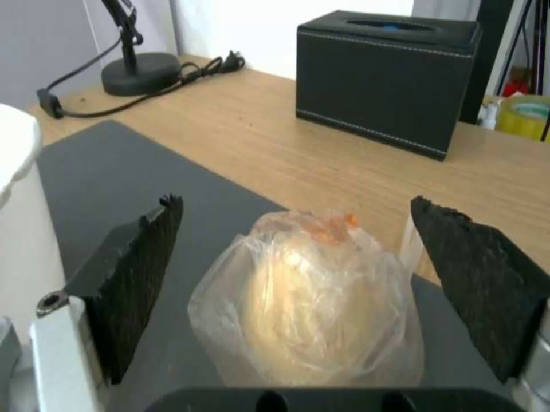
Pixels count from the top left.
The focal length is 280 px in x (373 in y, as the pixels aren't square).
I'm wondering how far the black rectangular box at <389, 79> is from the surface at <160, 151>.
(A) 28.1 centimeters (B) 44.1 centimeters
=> A
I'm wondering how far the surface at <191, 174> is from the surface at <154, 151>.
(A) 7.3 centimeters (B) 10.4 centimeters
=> A
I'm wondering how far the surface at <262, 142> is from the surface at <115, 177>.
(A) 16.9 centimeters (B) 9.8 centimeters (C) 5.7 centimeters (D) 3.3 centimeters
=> A
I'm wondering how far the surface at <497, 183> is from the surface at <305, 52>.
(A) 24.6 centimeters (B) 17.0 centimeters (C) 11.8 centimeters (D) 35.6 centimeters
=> A
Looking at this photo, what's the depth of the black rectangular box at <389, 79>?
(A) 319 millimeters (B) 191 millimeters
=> A
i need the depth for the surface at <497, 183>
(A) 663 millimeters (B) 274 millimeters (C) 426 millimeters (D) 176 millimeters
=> B
